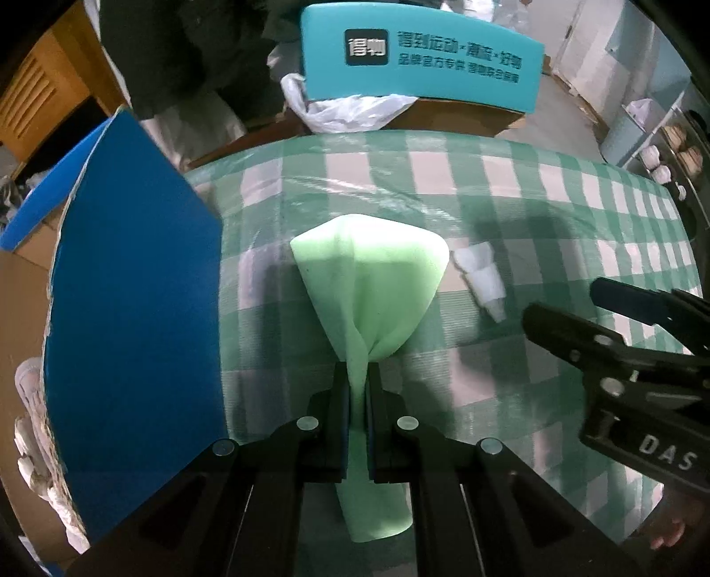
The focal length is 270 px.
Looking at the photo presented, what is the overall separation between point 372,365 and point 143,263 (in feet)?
0.34

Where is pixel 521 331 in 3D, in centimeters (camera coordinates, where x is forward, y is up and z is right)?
(15.4, -2.2, 11.1)

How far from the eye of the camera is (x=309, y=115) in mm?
278

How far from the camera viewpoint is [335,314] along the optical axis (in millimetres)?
124

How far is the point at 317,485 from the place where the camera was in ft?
0.39

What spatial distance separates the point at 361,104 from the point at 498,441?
34.7 cm

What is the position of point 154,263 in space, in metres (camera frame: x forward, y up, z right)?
(0.090, 0.015, -0.082)

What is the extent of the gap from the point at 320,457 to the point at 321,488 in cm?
7.2

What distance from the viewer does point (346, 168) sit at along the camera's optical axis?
0.542 feet

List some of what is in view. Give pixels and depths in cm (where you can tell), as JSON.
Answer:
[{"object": "light green foam sheet", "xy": [372, 284], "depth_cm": 13.0}, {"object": "green checked tablecloth", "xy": [554, 213], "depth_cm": 17.1}, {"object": "white plastic bag", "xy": [350, 111], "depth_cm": 27.2}, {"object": "teal sign", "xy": [422, 58]}]

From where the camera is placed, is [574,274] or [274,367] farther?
[574,274]

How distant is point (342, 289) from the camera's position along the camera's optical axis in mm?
126

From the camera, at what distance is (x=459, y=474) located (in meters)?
0.06

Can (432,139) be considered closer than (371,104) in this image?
Yes

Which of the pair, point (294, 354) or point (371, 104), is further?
point (371, 104)

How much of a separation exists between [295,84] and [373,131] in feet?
0.63

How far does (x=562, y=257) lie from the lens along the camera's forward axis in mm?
167

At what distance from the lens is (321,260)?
0.13 m
